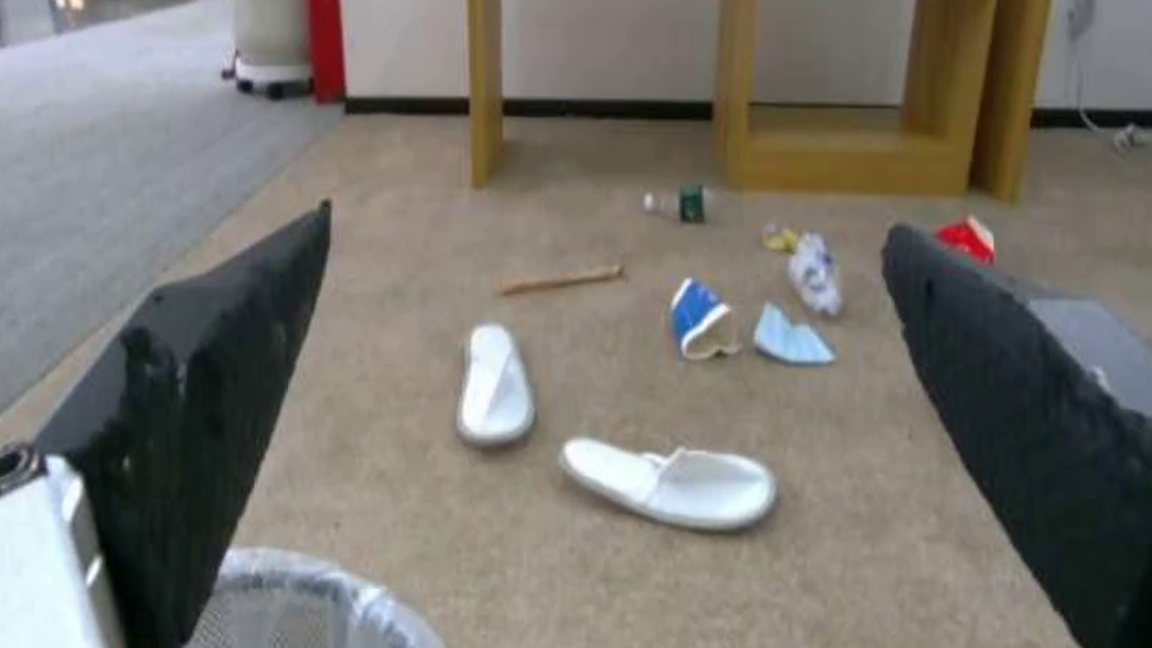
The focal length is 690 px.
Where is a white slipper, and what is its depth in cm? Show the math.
Location: (714, 491)
Endpoints: (568, 474), (775, 498)
Span in pixels = sqrt((775 - 568)^2 + (498 - 474)^2) = 208 px
Physical span ≈ 23.7 cm
Depth = focal length * physical span / span in pixels = 690 * 23.7 / 208 = 78.6 cm
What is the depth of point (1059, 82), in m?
2.12
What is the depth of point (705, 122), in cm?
218.0
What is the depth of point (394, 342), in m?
1.10
